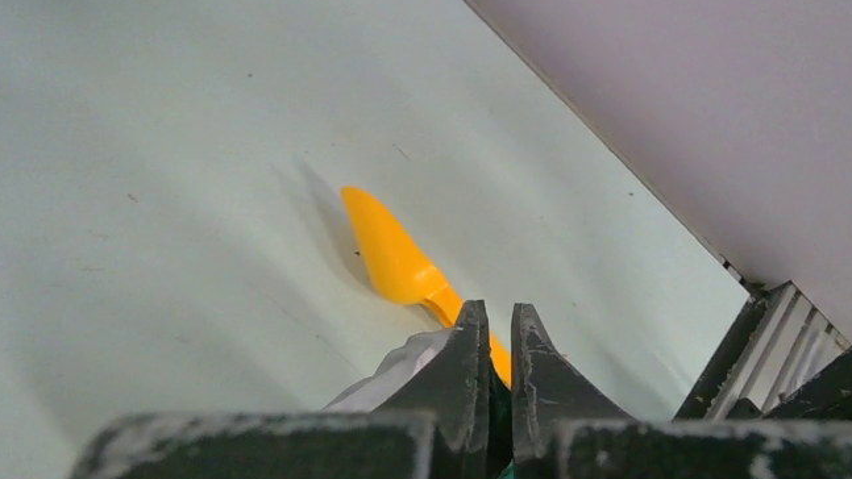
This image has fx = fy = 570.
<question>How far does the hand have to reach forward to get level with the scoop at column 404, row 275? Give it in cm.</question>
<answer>20.3 cm forward.</answer>
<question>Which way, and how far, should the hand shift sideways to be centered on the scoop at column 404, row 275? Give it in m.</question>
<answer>Roughly 0.087 m left for the scoop at column 404, row 275.</answer>
